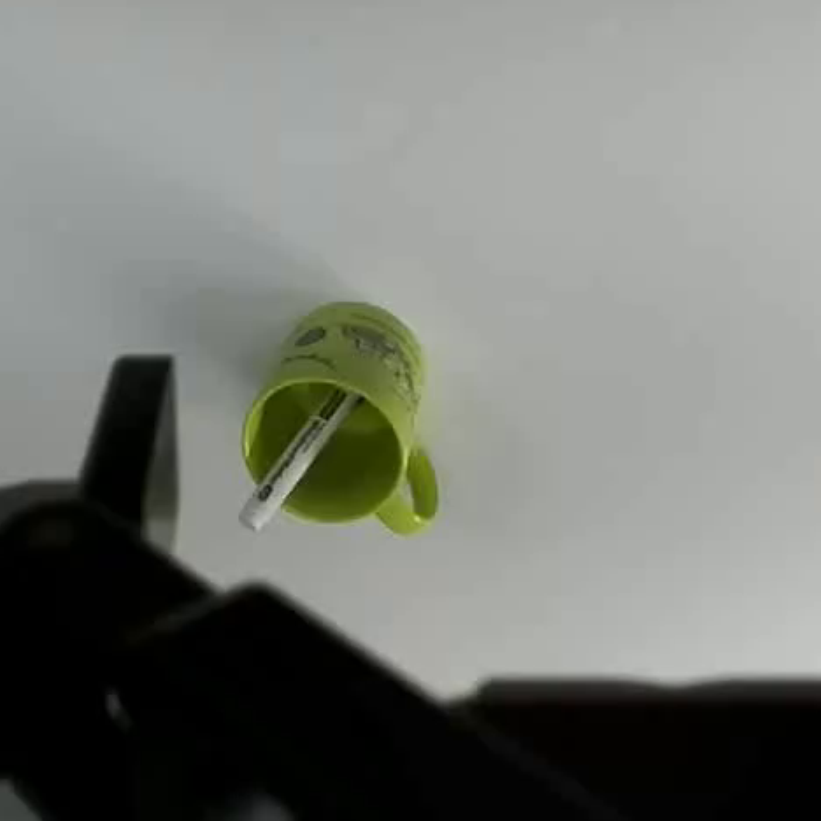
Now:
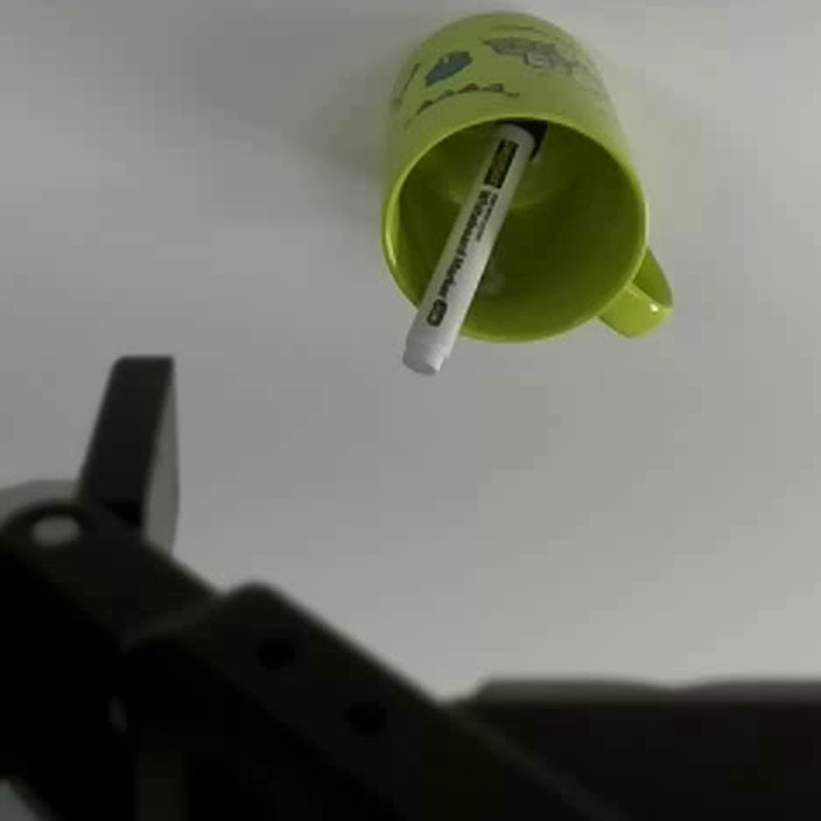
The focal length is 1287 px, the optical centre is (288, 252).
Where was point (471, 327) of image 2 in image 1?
[286, 507]
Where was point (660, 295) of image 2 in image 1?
[425, 506]
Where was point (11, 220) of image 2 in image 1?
[28, 369]
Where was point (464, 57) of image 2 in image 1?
[321, 332]
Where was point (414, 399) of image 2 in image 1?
[279, 547]
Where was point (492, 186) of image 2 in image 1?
[322, 418]
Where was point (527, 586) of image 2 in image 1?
hidden
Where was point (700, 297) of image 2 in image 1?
[480, 516]
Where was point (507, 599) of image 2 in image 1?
hidden
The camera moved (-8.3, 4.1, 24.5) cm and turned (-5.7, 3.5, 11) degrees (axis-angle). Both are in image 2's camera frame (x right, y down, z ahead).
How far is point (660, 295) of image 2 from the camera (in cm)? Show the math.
Match in image 1: (425, 506)
Lens distortion: small
Without the rotation = (425, 506) rotated by (5.7, -3.5, -11) degrees = (378, 352)
Disparity in x = 378 − 660 = -282 px
Pixels from centre = 378 − 288 = 90 px
Depth = (focal length × move right − pixels from centre × move ahead) / disparity = (1287 × (-8.3) − 90 × 24.5) / (-282) = (-10682.1 − 2205) / (-282) = -12887.1 / (-282) = 45.7 cm
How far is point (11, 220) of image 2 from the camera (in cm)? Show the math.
Match in image 1: (28, 369)
Lens distortion: small
Without the rotation = (28, 369) rotated by (5.7, -3.5, -11) degrees = (-37, 297)
Disparity in y = 297 − 220 = 77 px
Pixels from centre = 297 − 252 = 45 px
Depth = (focal length × move down − pixels from centre × move ahead) / disparity = (1287 × 4.1 − 45 × 24.5) / 77 = (5276.7 − 1102.5) / 77 = 4174.2 / 77 = 54.2 cm
